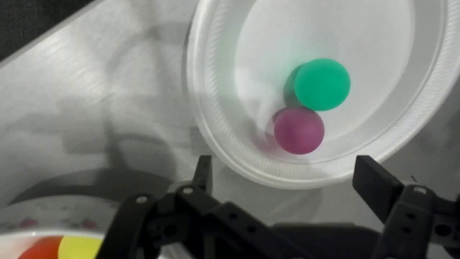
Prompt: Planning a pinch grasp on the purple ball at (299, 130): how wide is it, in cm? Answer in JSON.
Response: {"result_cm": 4}

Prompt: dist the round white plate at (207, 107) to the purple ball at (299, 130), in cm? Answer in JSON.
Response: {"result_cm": 7}

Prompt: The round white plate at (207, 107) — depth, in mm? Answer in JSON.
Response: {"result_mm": 193}

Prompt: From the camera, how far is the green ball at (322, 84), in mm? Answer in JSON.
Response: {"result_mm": 198}

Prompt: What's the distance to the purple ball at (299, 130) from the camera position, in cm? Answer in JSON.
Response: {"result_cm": 20}

